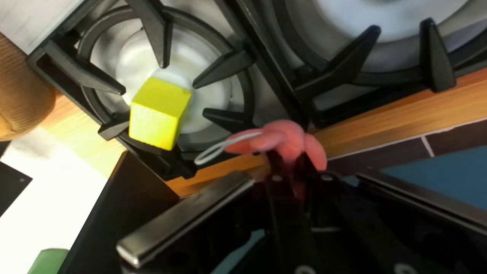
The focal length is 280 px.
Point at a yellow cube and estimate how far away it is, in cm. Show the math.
Position in the image: (161, 99)
Opposite edges: (147, 143), (167, 83)
Size in the image = sqrt((167 - 147)^2 + (143 - 83)^2) = 63 px
Real size: about 3.9 cm
Distance from the camera = focal length * real size / size in the image = 280 * 3.9 / 63 = 17.3 cm
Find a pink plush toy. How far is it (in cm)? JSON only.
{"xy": [283, 137], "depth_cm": 15.3}
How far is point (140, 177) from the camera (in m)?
0.256
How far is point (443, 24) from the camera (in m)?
0.129
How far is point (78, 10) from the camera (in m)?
0.153
